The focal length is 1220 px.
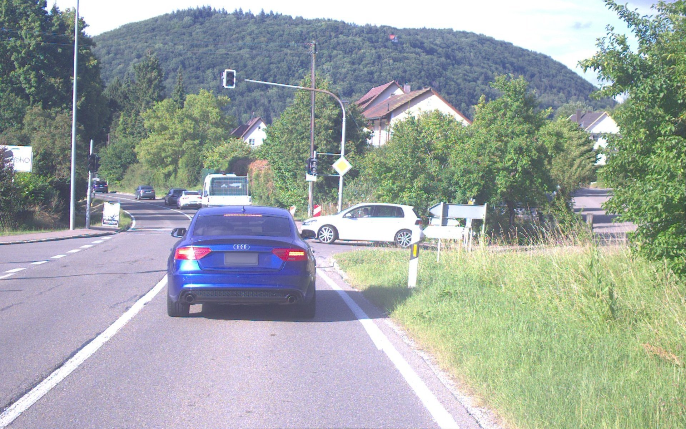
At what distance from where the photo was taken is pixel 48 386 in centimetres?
958

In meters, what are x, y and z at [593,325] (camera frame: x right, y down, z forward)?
(2.72, 1.23, 13.17)

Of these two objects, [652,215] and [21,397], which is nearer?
[21,397]

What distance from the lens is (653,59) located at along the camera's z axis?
1548cm

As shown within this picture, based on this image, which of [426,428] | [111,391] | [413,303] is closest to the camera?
[426,428]

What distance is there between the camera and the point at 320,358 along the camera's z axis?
11506 millimetres

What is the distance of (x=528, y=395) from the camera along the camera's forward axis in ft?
27.8

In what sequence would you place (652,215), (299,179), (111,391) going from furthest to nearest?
(299,179) → (652,215) → (111,391)

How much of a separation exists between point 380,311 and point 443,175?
103 feet

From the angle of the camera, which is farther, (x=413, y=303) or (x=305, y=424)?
(x=413, y=303)

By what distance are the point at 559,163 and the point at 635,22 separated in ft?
110

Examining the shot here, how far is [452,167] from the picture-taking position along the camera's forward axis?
4686 centimetres

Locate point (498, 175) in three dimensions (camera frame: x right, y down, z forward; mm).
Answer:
(5885, -1282, 45571)

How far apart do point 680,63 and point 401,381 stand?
24.3 feet

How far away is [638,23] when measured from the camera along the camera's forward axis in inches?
605

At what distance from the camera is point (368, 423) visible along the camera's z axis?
27.3ft

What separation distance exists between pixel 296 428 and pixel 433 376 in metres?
2.70

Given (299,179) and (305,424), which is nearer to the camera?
(305,424)

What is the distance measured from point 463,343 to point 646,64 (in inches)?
218

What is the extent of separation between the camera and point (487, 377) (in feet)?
31.7

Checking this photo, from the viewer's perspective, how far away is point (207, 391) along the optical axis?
9.43m

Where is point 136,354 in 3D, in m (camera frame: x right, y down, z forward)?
(-1.93, 1.35, 11.57)

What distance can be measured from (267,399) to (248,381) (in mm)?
883
